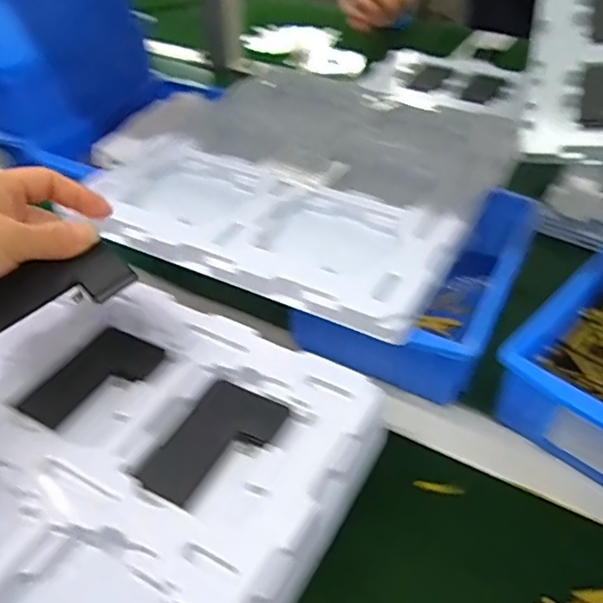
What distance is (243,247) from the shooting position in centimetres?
40.8

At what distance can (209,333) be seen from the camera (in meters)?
0.384

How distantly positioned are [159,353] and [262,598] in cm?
16.9

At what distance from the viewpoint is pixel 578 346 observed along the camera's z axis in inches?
16.50

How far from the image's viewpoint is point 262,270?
387mm

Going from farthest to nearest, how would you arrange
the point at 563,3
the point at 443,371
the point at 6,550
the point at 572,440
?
the point at 563,3 > the point at 443,371 > the point at 572,440 > the point at 6,550

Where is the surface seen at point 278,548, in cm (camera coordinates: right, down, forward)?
(-1.1, 11.8, 28.0)

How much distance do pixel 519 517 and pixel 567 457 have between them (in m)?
0.047

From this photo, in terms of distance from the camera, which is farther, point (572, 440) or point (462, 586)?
point (572, 440)

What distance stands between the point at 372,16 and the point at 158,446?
73.1 centimetres

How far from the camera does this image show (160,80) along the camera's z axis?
0.645 metres

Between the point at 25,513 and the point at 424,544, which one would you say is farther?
the point at 424,544

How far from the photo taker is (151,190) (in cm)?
46.5

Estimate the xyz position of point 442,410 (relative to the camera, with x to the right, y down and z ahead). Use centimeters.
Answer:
(9.4, 7.2, 39.2)

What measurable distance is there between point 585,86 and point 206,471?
55.5cm

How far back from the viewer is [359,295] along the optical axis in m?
0.368

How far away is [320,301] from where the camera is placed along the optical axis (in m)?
0.367

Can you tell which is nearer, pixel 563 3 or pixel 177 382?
pixel 177 382

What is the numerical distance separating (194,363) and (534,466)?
224 mm

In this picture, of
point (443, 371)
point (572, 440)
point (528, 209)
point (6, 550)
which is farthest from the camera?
point (528, 209)

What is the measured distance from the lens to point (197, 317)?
0.390 m

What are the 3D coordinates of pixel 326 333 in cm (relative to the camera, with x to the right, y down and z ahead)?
(1.8, 2.4, 42.8)

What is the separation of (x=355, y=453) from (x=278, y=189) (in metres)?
0.221
